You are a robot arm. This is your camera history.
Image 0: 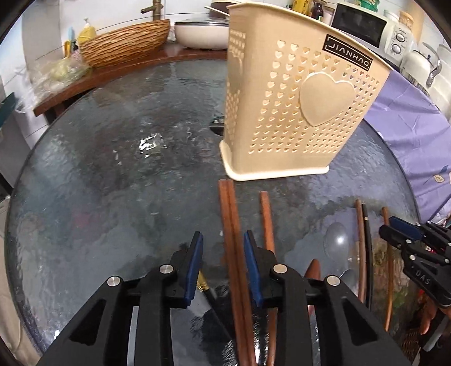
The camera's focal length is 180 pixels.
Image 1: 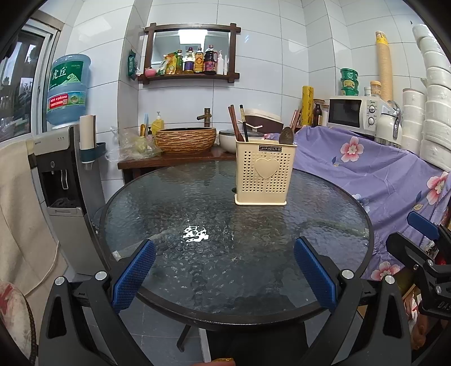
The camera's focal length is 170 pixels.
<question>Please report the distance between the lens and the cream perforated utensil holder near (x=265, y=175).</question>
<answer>39.6 cm</answer>
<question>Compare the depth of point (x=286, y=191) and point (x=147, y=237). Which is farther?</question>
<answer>point (x=286, y=191)</answer>
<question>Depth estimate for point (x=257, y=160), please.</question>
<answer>38.2 cm</answer>
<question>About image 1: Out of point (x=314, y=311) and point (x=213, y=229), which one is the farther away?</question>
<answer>point (x=213, y=229)</answer>
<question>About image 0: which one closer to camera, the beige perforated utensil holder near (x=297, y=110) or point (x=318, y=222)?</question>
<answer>the beige perforated utensil holder near (x=297, y=110)</answer>
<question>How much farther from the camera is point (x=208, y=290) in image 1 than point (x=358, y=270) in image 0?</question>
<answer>7.3 cm</answer>
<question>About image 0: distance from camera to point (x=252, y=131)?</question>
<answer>13.3 cm</answer>
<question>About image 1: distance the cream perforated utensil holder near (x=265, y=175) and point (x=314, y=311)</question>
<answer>30.5 cm</answer>
